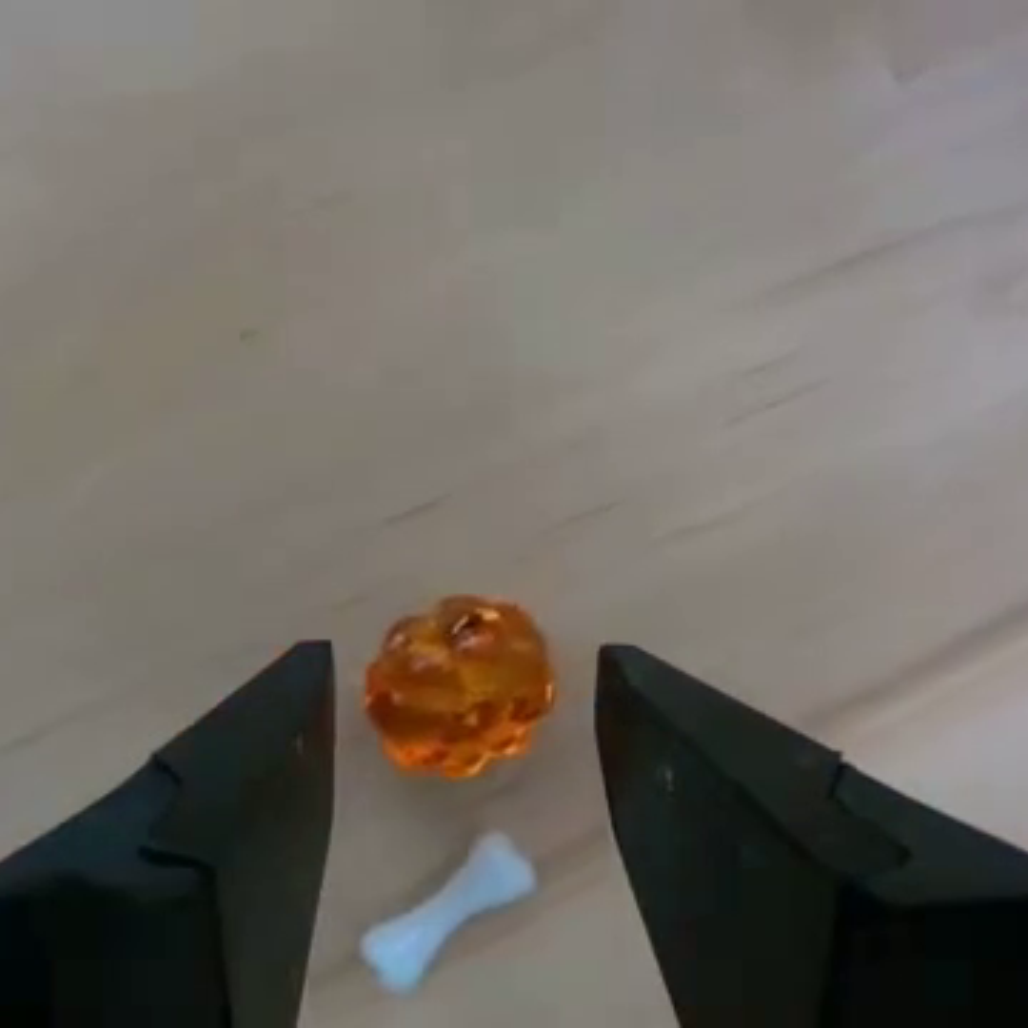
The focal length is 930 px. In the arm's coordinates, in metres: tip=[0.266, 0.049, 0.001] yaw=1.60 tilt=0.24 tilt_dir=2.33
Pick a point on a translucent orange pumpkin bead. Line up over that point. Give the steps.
Translucent orange pumpkin bead: at (458, 686)
Going straight down, the gripper lands at: (470, 684)
Error right in the image ≈ -0.002 m
Error up in the image ≈ 0.000 m
Image right, in the arm's axes = (cos(yaw), sin(yaw)) = (cos(1.60), sin(1.60)) = (-0.029, 1.000)
Image up, in the arm's axes = (-sin(yaw), cos(yaw)) = (-1.000, -0.029)
Move = error right × image right + error up × image up = -0.002 × (-0.029, 1.000) + 0.000 × (-1.000, -0.029) = (0.000, -0.002) m
Target = tip + move = (0.266, 0.049) + (0.000, -0.002) = (0.266, 0.047) m
Distance to move = √(0.000² + (-0.002)²) = 0.002 m
Lined up before moving (within 0.02 m)? 0.002 < 0.02, so yes
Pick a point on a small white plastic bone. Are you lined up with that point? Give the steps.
Small white plastic bone: at (444, 912)
Going straight down, the gripper lands at: (470, 684)
Error right in the image ≈ 0.000 m
Error up in the image ≈ -0.038 m
Image right, in the arm's axes = (cos(yaw), sin(yaw)) = (cos(1.60), sin(1.60)) = (-0.029, 1.000)
Image up, in the arm's axes = (-sin(yaw), cos(yaw)) = (-1.000, -0.029)
Move = error right × image right + error up × image up = 0.000 × (-0.029, 1.000) + (-0.038) × (-1.000, -0.029) = (0.038, 0.001) m
Target = tip + move = (0.266, 0.049) + (0.038, 0.001) = (0.304, 0.050) m
Distance to move = √(0.038² + 0.001²) = 0.038 m
Lined up (within 0.02 m)? 0.038 ≥ 0.02, so no
